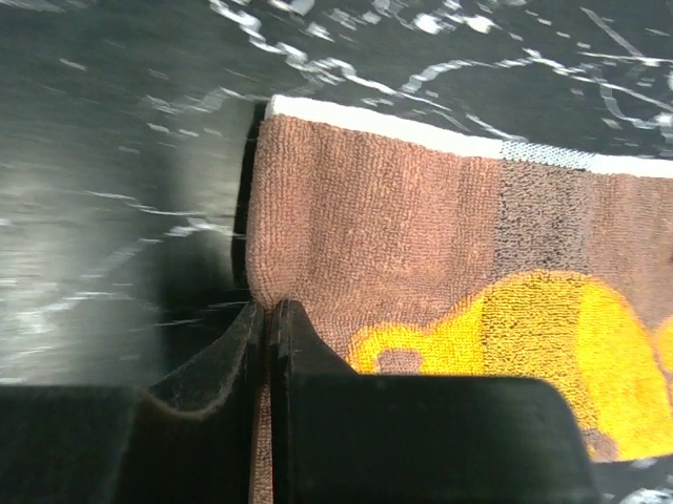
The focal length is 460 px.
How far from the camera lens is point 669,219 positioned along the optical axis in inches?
8.13

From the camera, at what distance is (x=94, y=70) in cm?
13.0

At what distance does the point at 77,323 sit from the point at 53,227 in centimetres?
3.1

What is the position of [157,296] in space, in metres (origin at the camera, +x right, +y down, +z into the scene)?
(-0.059, 0.015, 0.145)

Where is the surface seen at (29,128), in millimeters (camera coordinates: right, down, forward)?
(-90, -36, 126)

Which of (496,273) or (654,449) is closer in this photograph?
(496,273)

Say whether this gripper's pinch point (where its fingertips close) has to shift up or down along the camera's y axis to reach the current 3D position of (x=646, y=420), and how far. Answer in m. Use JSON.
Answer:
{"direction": "down", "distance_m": 0.056}

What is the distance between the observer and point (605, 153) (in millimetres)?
208

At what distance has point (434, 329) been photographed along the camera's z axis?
0.553 feet

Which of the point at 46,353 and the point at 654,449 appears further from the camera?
the point at 654,449

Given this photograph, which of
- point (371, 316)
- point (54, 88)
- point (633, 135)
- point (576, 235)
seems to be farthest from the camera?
point (633, 135)

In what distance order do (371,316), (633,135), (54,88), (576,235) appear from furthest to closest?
(633,135), (576,235), (371,316), (54,88)

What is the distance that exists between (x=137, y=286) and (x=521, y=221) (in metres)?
0.14

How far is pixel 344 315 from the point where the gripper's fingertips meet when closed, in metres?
0.03

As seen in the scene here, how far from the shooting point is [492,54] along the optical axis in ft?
0.59

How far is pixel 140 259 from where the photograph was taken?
142 millimetres

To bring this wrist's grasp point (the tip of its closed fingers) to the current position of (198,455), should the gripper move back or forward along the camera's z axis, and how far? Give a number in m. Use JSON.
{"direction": "back", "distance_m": 0.098}

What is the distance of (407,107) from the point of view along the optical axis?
0.17 meters

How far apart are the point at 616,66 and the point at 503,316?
12.0 centimetres

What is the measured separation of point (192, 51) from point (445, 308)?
0.401 feet

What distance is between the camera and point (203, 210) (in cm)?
14.7

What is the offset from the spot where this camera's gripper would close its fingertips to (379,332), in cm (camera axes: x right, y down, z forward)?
(3.6, 0.9, 1.3)

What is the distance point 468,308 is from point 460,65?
9.1cm

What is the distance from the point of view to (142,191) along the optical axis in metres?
0.14

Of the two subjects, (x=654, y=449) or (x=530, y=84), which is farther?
(x=654, y=449)

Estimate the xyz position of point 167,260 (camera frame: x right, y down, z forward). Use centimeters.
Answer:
(-5.5, 0.3, 14.5)
